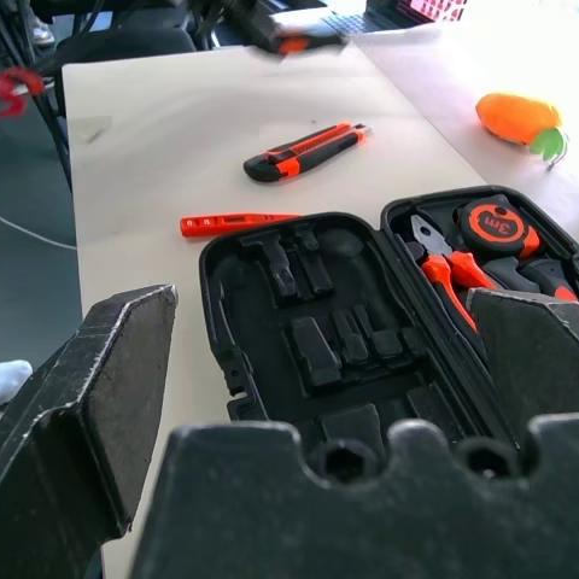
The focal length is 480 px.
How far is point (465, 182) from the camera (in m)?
0.448
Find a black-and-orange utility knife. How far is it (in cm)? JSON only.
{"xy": [291, 159], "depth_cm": 43.9}
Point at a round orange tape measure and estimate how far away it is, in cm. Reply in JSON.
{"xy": [495, 229], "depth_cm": 37.5}
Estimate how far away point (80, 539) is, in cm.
6.1
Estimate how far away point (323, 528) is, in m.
0.041
